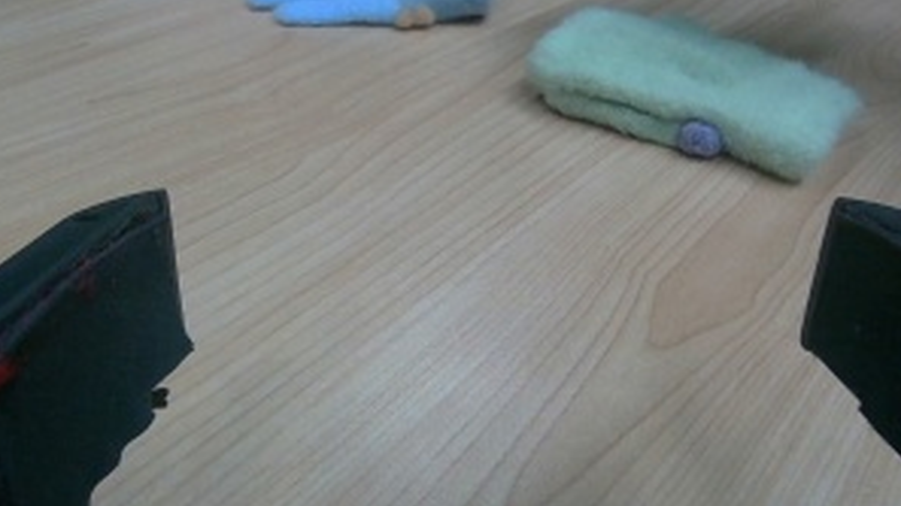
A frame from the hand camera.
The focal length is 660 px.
Question: what length is the plain green mitten at (638, 74)
Answer in mm. Number only.
Answer: 109

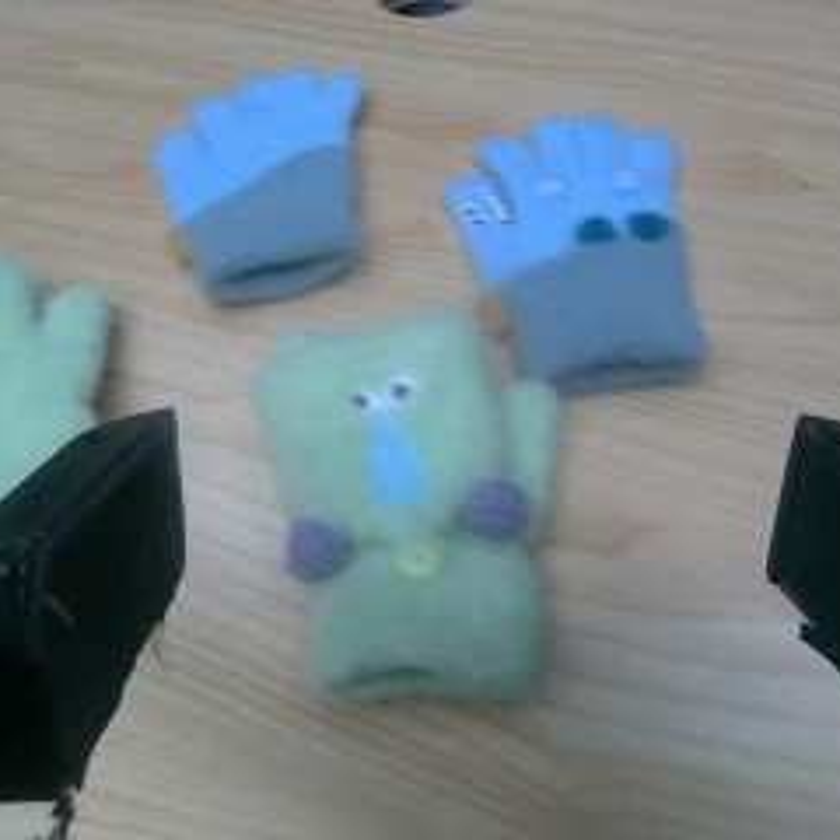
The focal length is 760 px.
Question: what length is the faced mitten at (414, 446)
Answer in mm. Number only.
Answer: 103

